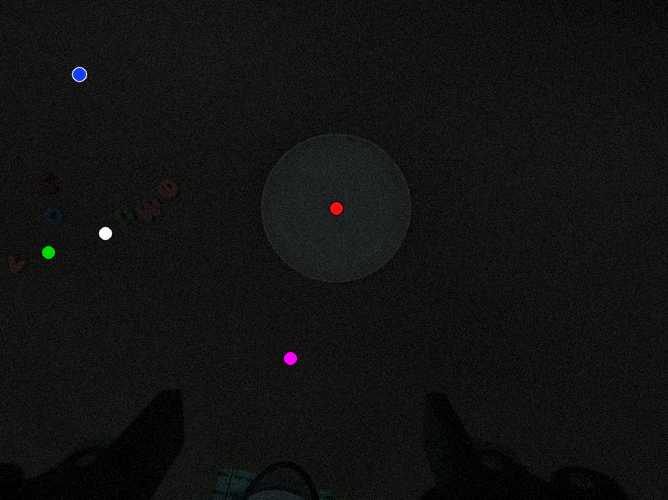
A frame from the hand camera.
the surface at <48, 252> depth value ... 58.9 centimetres.
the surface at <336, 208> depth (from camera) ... 56.5 centimetres.
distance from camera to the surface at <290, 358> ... 62.4 centimetres.
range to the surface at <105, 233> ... 58.2 centimetres.
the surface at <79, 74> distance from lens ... 53.2 centimetres.
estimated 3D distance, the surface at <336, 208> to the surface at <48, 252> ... 42.1 centimetres.
